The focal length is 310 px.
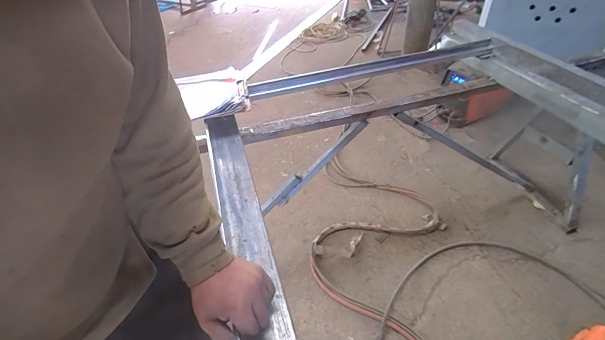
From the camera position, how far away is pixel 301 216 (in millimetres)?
1605

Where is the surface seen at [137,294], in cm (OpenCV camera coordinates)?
(-23.1, 17.4, 43.8)

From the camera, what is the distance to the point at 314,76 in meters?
1.039

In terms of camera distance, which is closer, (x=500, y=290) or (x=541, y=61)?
(x=541, y=61)

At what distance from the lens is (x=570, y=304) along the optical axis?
1.201m

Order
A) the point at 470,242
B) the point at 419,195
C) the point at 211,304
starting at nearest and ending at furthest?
the point at 211,304, the point at 470,242, the point at 419,195

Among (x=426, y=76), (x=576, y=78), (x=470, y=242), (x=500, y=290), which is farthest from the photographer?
(x=426, y=76)

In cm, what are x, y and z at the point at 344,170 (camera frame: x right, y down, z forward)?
(24.0, 0.4, 180.9)

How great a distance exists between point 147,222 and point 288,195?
2.363ft

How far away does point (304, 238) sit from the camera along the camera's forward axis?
4.863 ft

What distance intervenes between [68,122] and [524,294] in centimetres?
157.3

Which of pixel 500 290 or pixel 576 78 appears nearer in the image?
pixel 576 78

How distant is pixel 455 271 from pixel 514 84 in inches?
30.70

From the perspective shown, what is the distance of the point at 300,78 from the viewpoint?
102.5 cm

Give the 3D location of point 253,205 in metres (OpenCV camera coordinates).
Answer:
(-0.098, 0.071, 0.632)

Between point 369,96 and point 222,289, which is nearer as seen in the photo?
point 222,289

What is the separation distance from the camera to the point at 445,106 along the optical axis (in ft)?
6.383

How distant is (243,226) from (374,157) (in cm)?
146.3

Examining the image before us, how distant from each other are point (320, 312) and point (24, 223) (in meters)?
1.170

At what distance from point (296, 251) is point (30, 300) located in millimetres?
1243

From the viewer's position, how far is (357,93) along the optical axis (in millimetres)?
2474

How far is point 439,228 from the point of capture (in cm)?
148.1

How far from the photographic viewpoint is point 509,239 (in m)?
1.445
